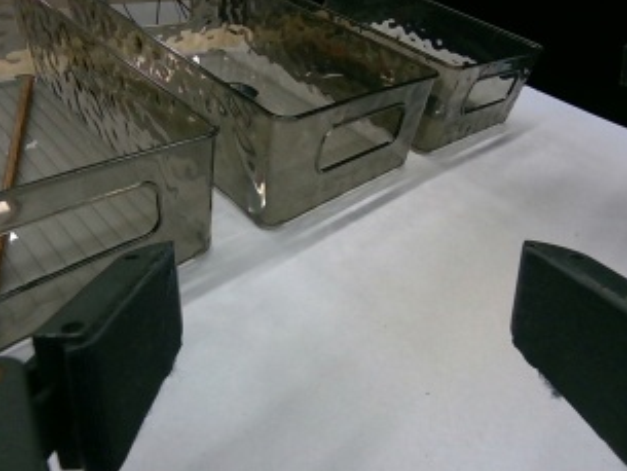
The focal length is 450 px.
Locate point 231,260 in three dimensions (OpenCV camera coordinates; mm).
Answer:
(-47, 14, 253)

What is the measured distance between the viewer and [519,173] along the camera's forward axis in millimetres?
386

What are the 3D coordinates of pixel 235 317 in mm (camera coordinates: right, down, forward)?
(-39, 41, 224)

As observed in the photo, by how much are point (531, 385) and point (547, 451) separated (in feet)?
0.108

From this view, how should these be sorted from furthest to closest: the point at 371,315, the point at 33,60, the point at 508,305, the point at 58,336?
the point at 33,60 > the point at 508,305 > the point at 371,315 > the point at 58,336

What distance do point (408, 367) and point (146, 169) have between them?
0.497 feet

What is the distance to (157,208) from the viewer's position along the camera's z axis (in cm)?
20.9

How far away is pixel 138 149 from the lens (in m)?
0.276

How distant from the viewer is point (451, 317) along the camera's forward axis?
0.247 metres

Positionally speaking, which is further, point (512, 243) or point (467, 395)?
point (512, 243)

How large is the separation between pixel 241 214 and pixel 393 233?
0.328 ft

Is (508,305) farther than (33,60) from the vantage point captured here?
No

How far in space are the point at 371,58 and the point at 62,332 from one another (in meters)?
0.335

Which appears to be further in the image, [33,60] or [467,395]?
[33,60]

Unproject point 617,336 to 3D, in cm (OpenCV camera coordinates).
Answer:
(4.8, 1.6, 7.0)

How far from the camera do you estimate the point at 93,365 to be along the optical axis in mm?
64

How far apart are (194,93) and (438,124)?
200 millimetres

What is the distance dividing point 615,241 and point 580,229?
25 millimetres

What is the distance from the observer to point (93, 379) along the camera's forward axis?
2.53 inches

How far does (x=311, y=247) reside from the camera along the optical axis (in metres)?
0.271

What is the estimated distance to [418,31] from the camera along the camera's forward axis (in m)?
0.502

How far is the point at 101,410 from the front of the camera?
6.6 centimetres

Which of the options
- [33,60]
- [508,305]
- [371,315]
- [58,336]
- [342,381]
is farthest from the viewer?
[33,60]
